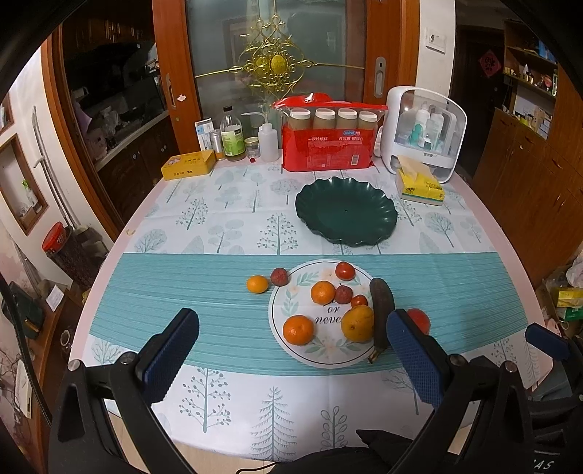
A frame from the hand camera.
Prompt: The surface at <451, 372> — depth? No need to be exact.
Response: The camera is 2 in from the surface at <451, 372>.

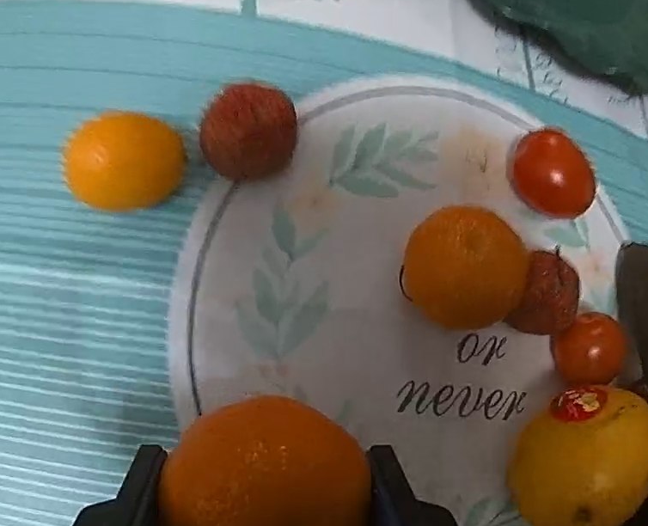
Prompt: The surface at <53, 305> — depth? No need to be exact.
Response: The camera is 6 in from the surface at <53, 305>.

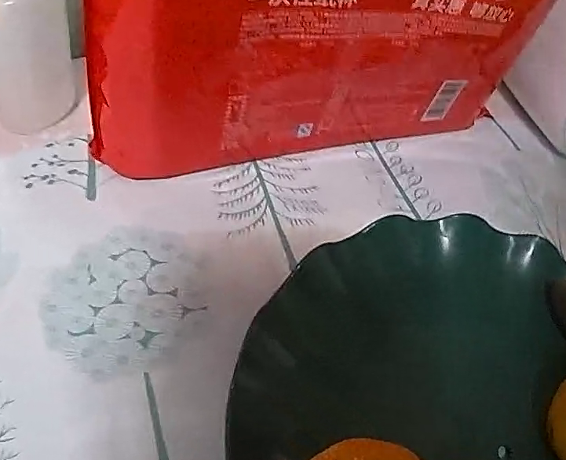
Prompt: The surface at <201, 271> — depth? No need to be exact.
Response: The camera is 9 in from the surface at <201, 271>.

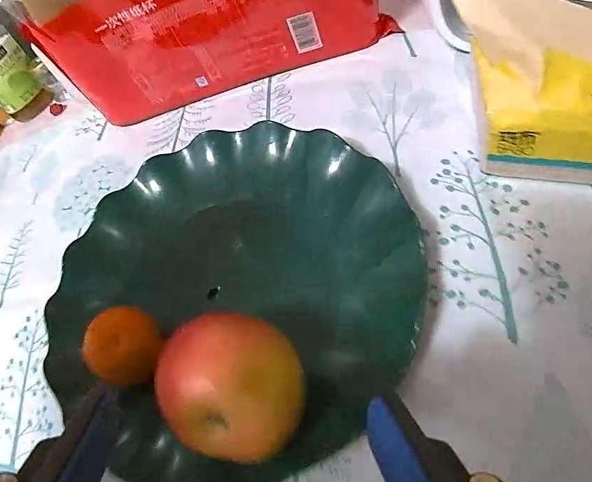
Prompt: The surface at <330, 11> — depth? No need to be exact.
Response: The camera is 13 in from the surface at <330, 11>.

